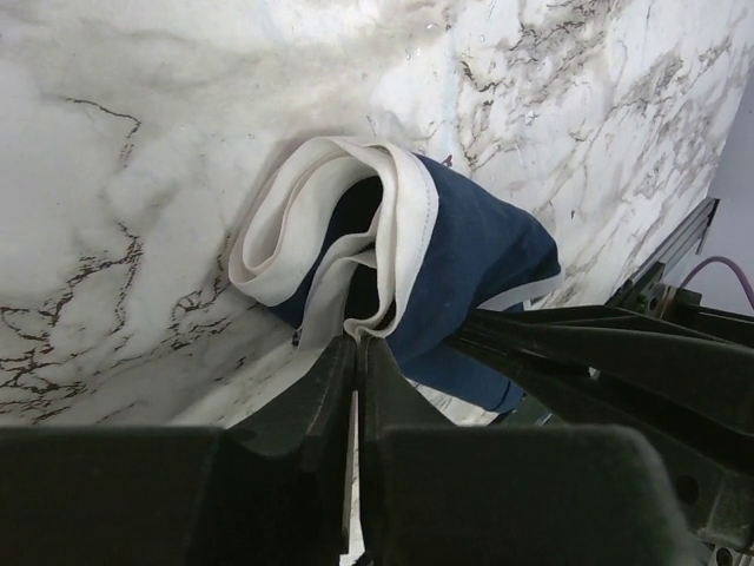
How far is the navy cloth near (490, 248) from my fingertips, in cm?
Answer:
About 6.7 cm
